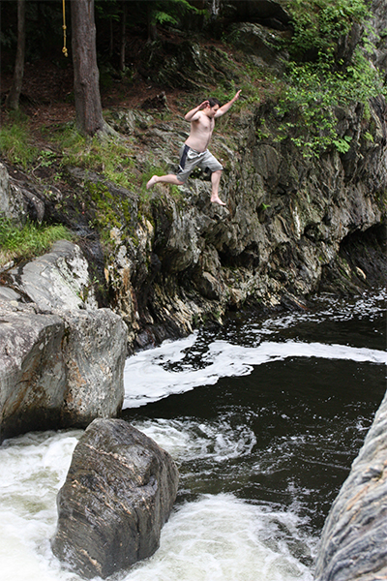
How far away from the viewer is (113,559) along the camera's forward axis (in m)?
3.26

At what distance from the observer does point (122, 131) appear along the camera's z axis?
11234 millimetres

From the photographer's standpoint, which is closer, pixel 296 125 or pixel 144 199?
pixel 144 199

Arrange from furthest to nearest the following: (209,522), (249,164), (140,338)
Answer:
(249,164) > (140,338) > (209,522)

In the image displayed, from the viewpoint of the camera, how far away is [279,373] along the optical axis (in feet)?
25.5

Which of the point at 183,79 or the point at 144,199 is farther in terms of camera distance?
the point at 183,79

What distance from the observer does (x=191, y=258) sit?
33.6ft

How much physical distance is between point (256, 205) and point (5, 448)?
400 inches

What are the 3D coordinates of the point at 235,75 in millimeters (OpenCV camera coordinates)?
(1286, -6579, 13859)

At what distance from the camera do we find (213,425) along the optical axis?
19.2ft

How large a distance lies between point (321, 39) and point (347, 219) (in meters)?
6.02

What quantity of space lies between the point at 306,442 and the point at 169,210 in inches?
230

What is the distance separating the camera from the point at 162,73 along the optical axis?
44.7 ft

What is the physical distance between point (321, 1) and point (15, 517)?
16.9 m

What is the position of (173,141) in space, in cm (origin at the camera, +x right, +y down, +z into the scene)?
(-50, -373, 1138)

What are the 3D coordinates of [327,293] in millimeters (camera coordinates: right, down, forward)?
(4388, 111, 14852)

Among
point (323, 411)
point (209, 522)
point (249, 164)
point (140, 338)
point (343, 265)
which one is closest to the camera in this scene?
point (209, 522)

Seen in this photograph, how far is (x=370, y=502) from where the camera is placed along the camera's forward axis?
229cm

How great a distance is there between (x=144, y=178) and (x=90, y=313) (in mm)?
4845

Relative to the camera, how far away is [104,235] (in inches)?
324

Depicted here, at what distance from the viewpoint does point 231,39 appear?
583 inches

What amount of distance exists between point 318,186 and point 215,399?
35.7 feet

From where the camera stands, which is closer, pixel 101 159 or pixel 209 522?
pixel 209 522
